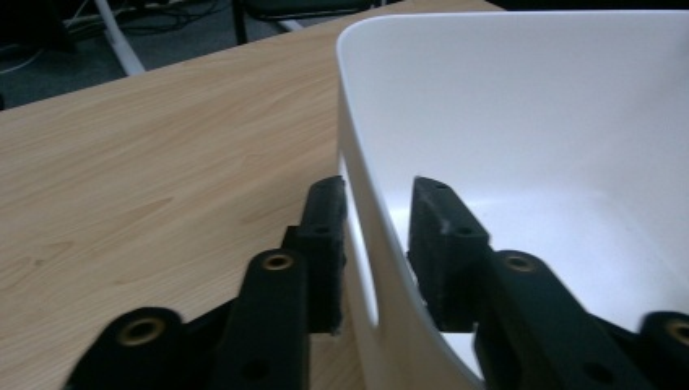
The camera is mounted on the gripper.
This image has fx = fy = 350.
Input: For the spot at pixel [353, 372] and the spot at pixel [600, 231], which is farther from the camera?
Output: the spot at pixel [600, 231]
Input: How far back from the lens is the tub at [528, 121]?
Output: 247 millimetres
Input: Depth estimate for the spot at pixel [593, 275], please.
Output: 239 millimetres
Input: The spot at pixel [98, 41] closer than the spot at pixel [411, 137]? (Y/N)
Output: N
Input: I'd like the distance from the camera to the spot at pixel [98, 273].
Output: 236 millimetres
Input: The spot at pixel [598, 30] — depth?
Output: 216 millimetres
